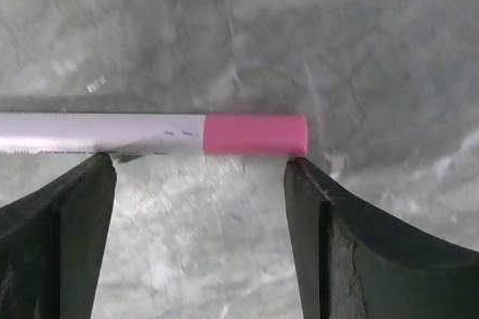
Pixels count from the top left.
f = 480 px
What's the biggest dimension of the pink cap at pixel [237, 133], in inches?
approximately 1.2 inches
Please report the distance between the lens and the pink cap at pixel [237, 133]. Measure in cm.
approximately 14.3 centimeters
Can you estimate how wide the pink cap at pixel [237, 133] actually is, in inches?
approximately 0.5 inches
